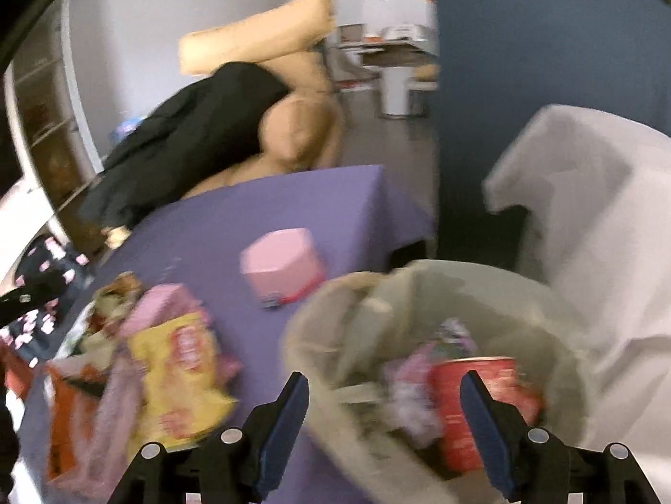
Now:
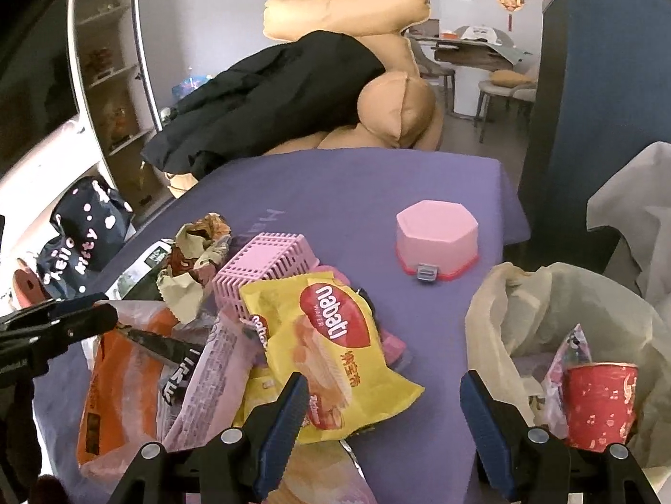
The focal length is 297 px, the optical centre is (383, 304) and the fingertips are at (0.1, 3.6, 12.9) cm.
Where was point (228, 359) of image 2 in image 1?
[123, 394]
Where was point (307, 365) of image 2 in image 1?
[171, 391]
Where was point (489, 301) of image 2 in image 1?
[304, 320]
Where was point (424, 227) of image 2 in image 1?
[262, 260]
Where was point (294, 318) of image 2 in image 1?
[163, 357]
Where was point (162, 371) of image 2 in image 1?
[96, 407]
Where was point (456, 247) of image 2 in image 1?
[290, 272]
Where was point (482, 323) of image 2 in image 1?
[290, 343]
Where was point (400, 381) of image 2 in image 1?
[222, 399]
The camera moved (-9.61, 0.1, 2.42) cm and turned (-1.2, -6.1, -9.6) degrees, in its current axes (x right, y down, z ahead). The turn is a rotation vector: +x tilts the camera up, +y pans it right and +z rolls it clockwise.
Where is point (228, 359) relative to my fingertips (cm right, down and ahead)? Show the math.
In image 1: (123, 394)
Lens distortion: too large to triangulate
Depth by eye ≈ 14.1 cm
Right of the camera ≈ -8.3 cm
Down from the camera ≈ 2.9 cm
From the fingertips = (right, down, depth) - fingertips = (-8.3, 2.9, 14.1) - (0.1, 3.6, 12.9) = (-8.4, -0.7, 1.2) cm
Between the fingers? no
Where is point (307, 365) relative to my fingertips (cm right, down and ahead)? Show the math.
In image 1: (171, 391)
Lens distortion: too large to triangulate
Depth by eye ≈ 14.6 cm
Right of the camera ≈ -3.9 cm
Down from the camera ≈ 3.1 cm
From the fingertips = (right, down, depth) - fingertips = (-3.9, 3.1, 14.6) - (0.1, 3.6, 12.9) = (-4.0, -0.5, 1.7) cm
Between the fingers? no
